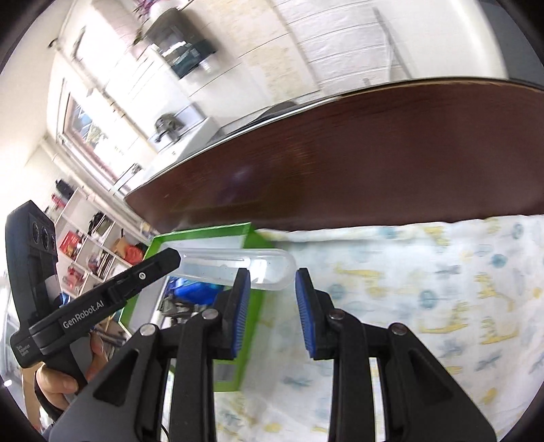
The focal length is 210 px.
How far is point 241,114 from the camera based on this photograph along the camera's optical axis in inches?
27.51

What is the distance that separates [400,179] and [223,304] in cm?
16.0

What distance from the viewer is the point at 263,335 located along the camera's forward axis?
217 millimetres

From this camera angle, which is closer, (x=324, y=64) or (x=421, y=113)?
(x=421, y=113)

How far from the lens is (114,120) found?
2.583 ft

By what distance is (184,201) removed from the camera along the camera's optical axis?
0.291 meters

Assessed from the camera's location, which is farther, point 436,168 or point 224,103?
point 224,103

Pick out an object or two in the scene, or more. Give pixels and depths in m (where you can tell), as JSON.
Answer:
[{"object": "case", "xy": [238, 265]}, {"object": "patterned cloth", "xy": [425, 289], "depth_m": 0.155}, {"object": "green box", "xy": [204, 235], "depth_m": 0.301}]

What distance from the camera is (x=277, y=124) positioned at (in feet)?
0.486

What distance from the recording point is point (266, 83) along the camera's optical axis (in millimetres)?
574

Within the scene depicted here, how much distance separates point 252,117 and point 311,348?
0.778 meters

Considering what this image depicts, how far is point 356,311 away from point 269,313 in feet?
0.332

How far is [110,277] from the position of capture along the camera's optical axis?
1.570 meters

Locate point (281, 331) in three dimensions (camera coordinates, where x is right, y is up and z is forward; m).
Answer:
(0.008, -0.120, 0.210)

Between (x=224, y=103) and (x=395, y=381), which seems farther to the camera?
(x=224, y=103)

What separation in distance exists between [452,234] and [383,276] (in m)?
0.088

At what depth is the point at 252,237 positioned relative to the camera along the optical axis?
0.237 meters

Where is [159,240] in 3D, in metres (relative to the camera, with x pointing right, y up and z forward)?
(-0.238, -0.036, 0.388)
